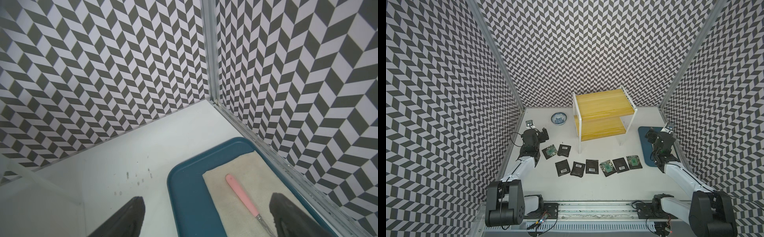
left or right of the jaws: the beige cloth @ (255,174)
Answer:
right
How far must I push the gripper forward so the fingertips line up with the beige cloth @ (255,174)? Round it.
Answer:
16 cm
